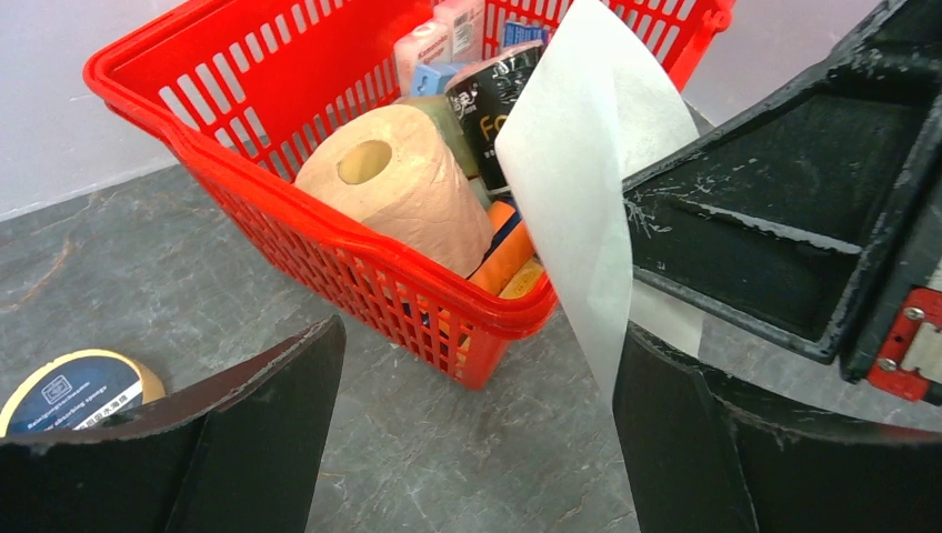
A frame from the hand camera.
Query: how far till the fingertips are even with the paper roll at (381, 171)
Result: 18.3 centimeters.
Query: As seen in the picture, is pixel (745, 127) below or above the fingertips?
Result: Above.
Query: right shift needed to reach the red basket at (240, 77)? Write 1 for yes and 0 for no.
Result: 0
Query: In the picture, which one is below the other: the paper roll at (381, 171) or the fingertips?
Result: The fingertips.
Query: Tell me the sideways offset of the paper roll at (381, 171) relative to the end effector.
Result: 6.5 centimeters left.
